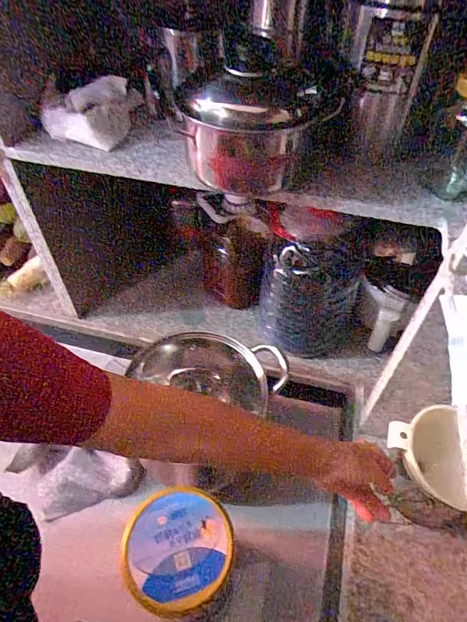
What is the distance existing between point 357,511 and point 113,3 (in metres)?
0.779

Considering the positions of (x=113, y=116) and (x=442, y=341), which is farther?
(x=113, y=116)

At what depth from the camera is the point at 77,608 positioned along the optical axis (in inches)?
22.35

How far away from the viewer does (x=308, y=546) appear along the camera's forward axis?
23.13 inches

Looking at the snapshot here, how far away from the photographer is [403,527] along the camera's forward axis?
573 millimetres

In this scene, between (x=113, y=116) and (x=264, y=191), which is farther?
(x=113, y=116)

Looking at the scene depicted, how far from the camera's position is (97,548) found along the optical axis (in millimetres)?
622

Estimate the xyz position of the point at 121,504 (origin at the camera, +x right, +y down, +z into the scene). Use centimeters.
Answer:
(-18.3, 31.6, 65.7)

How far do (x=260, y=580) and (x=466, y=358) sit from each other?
46.1 cm

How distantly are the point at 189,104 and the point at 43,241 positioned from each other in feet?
1.253

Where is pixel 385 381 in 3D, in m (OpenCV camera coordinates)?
(0.207, 0.096, 0.549)

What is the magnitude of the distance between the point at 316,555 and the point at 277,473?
0.450ft

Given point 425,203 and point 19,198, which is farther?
point 19,198

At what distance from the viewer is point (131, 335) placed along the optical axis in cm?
81.0

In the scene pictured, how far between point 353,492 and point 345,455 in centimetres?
5.4

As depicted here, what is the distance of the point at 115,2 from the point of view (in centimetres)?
51.8

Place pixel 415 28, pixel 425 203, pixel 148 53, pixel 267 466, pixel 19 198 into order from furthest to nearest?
1. pixel 267 466
2. pixel 19 198
3. pixel 148 53
4. pixel 425 203
5. pixel 415 28

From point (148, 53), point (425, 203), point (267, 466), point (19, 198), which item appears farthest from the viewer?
point (267, 466)

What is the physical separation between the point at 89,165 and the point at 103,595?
0.608 metres

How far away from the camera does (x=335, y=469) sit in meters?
0.654

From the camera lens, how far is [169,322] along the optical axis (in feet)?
2.694

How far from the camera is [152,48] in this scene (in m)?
0.547

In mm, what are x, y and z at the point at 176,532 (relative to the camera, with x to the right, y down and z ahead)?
(-67, 259, 471)
